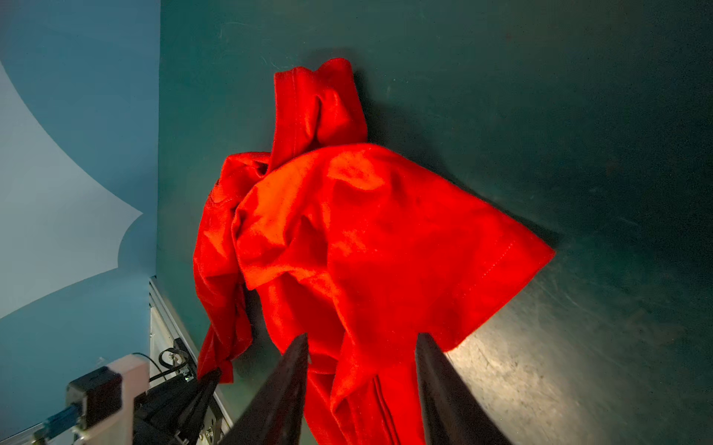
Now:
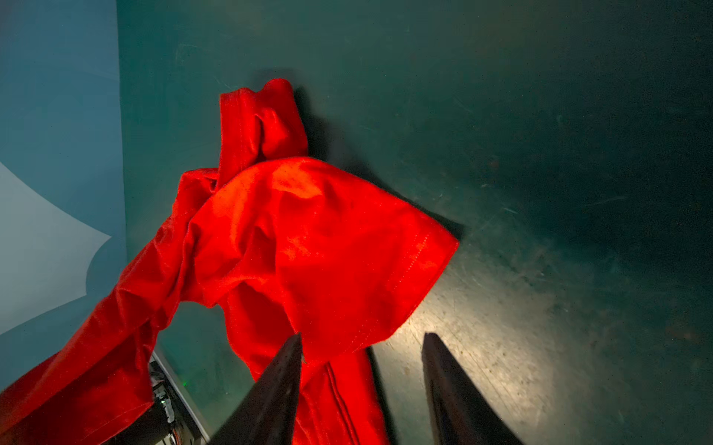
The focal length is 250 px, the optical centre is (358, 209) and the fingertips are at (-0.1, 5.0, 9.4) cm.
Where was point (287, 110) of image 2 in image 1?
[348, 93]
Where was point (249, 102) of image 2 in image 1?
[307, 82]
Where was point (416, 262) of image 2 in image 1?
[494, 270]
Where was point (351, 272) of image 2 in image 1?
[413, 274]
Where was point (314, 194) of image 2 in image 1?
[377, 186]
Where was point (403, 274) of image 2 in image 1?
[476, 283]
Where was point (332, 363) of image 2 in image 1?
[379, 368]
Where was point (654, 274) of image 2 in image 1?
out of view
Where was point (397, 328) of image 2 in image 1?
[463, 339]
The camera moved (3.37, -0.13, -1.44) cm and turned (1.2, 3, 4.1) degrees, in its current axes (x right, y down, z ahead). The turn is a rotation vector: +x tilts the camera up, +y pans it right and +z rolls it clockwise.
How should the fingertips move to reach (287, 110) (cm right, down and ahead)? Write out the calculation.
Same point in image 1: (348, 93)
Lens distortion: small
Corrected for the turn = (348, 93) rotated by (-1.2, -3, -4.1) degrees = (327, 100)
Parallax in x = 327 - 287 = 40 px
Pixels from centre = 327 - 358 = -31 px
Depth = (focal length * move right - pixels from centre * move ahead) / parallax = (250 * 3.37 - (-31) * (-1.44)) / 40 = (842.5 - 44.64) / 40 = 797.86 / 40 = 19.9 cm
Right of the camera ~ -5.6 cm
Down from the camera ~ -7.4 cm
From the fingertips = (right, down, depth) - fingertips = (-5.6, -7.4, 19.9) - (-0.1, 5.0, 9.4) = (-5.5, -12.4, 10.5) cm
Would the fingertips close on that exact spot? no
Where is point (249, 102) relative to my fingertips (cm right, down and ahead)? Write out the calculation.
Same point in image 1: (307, 82)
Lens distortion: small
Corrected for the turn = (307, 82) rotated by (-1.2, -3, -4.1) degrees = (285, 91)
Parallax in x = 285 - 249 = 36 px
Pixels from centre = 285 - 358 = -73 px
Depth = (focal length * move right - pixels from centre * move ahead) / parallax = (250 * 3.37 - (-73) * (-1.44)) / 36 = (842.5 - 105.12) / 36 = 737.38 / 36 = 20.5 cm
Right of the camera ~ -8.9 cm
Down from the camera ~ -8.2 cm
From the fingertips = (right, down, depth) - fingertips = (-8.9, -8.2, 20.5) - (-0.1, 5.0, 9.4) = (-8.8, -13.2, 11.1) cm
Would the fingertips close on that exact spot? no
